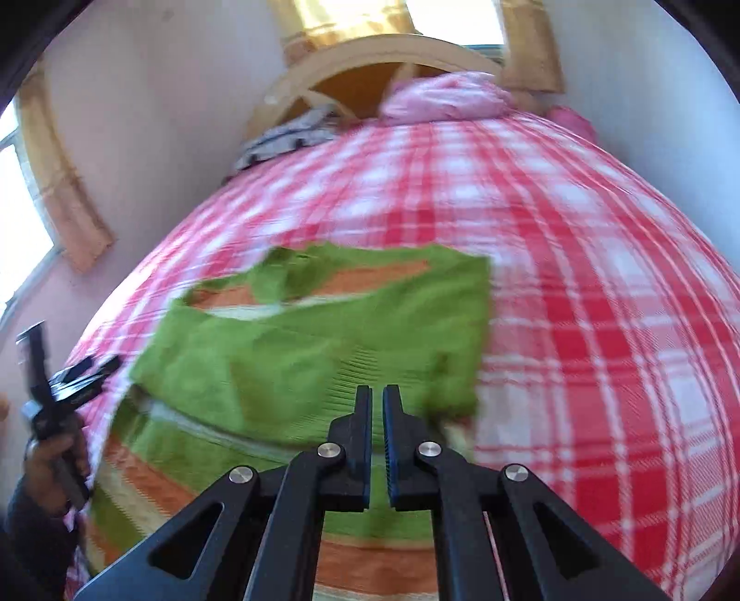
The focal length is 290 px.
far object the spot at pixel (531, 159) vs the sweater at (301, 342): The spot at pixel (531, 159)
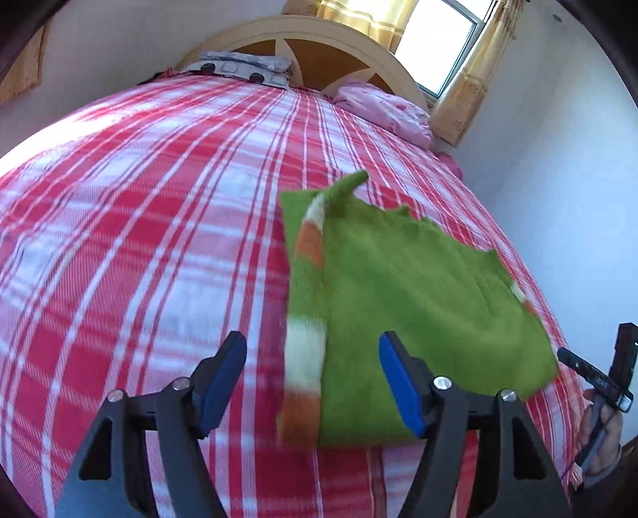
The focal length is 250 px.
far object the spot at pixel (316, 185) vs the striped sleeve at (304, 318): The spot at pixel (316, 185)
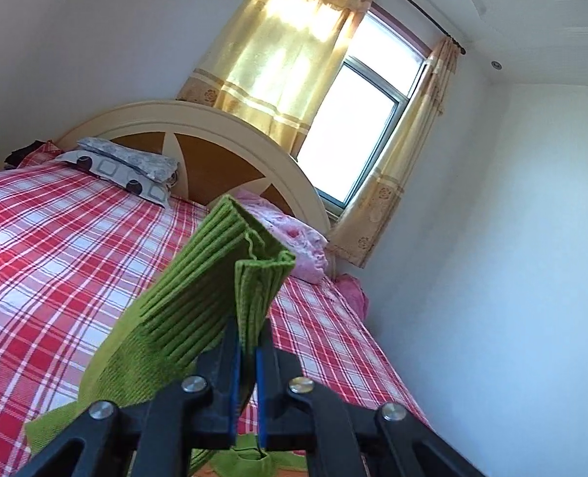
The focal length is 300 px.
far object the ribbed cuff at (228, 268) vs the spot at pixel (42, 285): The spot at pixel (42, 285)
